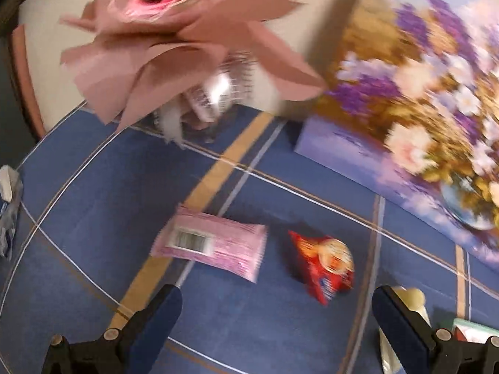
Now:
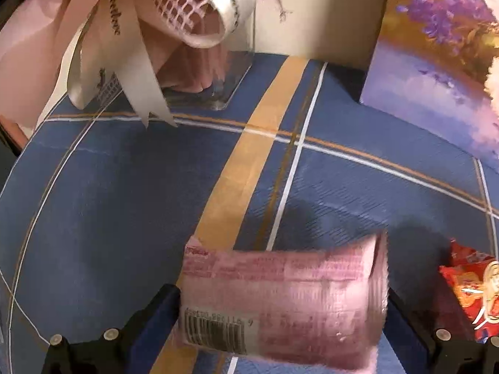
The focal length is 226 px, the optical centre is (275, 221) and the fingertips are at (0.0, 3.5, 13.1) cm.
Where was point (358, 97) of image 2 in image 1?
[294, 149]
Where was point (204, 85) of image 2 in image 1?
[203, 127]
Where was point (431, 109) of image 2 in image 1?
[344, 159]
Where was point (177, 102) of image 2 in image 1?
[185, 132]
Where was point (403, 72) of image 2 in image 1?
[325, 134]
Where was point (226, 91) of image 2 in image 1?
[215, 132]
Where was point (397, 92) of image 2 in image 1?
[320, 147]
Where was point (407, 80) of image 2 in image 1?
[327, 139]
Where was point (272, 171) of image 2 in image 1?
[229, 183]
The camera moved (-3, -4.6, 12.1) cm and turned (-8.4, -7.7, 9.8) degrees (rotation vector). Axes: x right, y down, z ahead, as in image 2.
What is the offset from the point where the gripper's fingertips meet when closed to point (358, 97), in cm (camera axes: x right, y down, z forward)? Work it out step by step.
Match in image 1: (294, 149)
Lens distortion: too large to triangulate
Estimated depth ~ 18.8 cm
Right of the camera ~ 8.2 cm
Down from the camera ~ -12.3 cm
Offset = (right, down, depth) - fingertips = (8.2, -12.3, 18.8) - (0.0, 3.5, 13.1) = (8.2, -15.8, 5.7) cm
Between the fingers? no
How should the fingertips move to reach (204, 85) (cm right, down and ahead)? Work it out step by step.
Match in image 1: (203, 127)
Lens distortion: too large to triangulate
Estimated depth ~ 16.3 cm
Right of the camera ~ -6.2 cm
Down from the camera ~ -11.9 cm
Offset = (right, down, depth) - fingertips = (-6.2, -11.9, 16.3) - (0.0, 3.5, 13.1) = (-6.2, -15.4, 3.2) cm
Between the fingers? no
